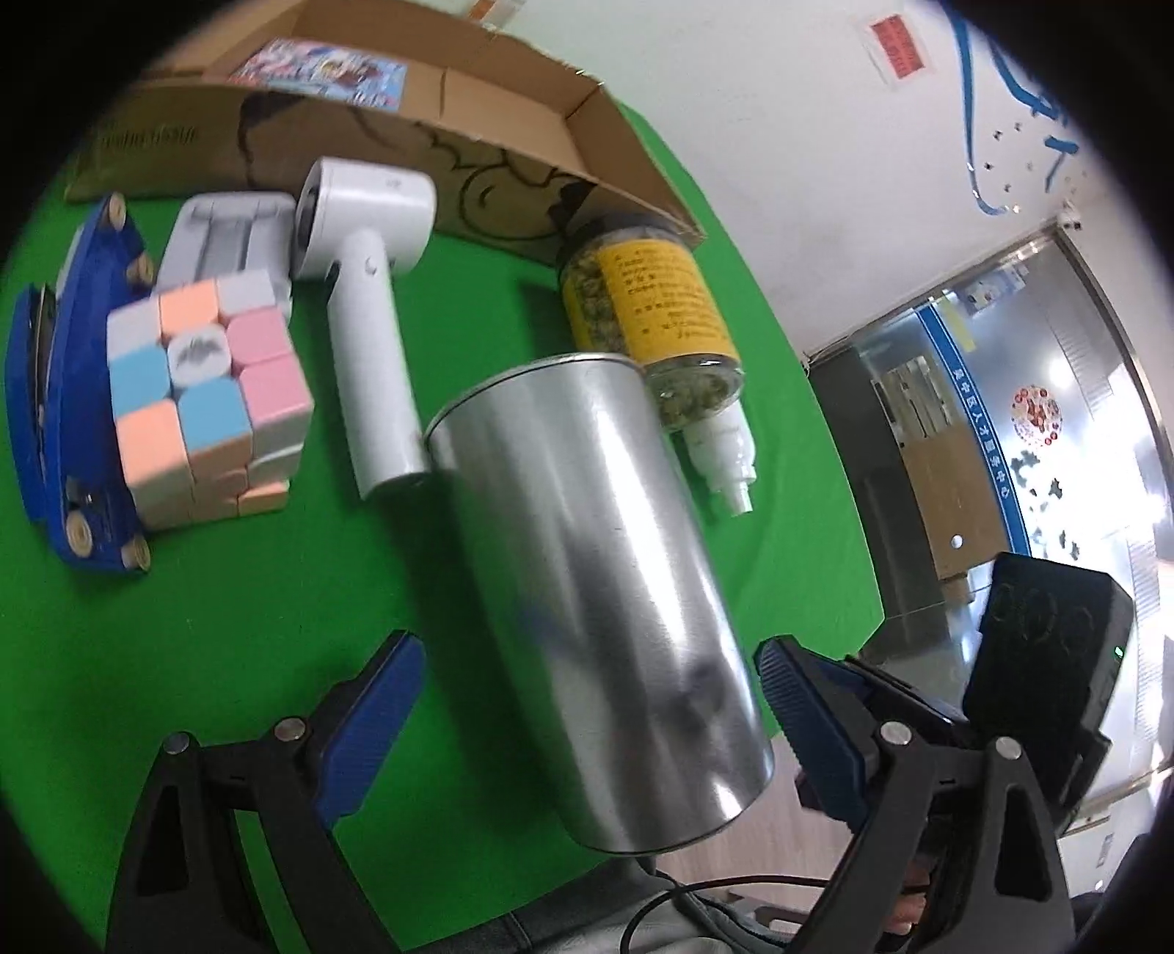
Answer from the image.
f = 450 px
(1) Need the farther of the white bottle and the shallow cardboard box from the camera.
[a] the shallow cardboard box [b] the white bottle
Solution: b
(2) Does the silver tin can measure wider than 10 cm across?
[a] Yes [b] No
Solution: b
(3) Let me know the depth of the yellow-labelled jar.
[a] 44.4 cm [b] 92.4 cm [c] 21.3 cm [d] 192.6 cm
Solution: c
